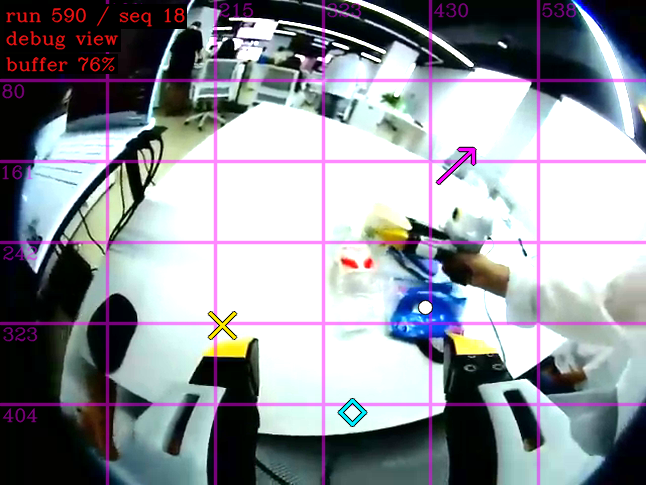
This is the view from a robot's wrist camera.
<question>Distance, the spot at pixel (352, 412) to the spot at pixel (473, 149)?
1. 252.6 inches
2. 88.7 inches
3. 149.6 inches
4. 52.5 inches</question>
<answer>3</answer>
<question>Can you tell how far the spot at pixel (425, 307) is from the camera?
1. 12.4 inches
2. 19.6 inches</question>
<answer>1</answer>
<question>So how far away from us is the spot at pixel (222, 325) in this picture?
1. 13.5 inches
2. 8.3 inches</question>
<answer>2</answer>
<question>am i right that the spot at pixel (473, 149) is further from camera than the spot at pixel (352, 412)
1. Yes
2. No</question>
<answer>1</answer>
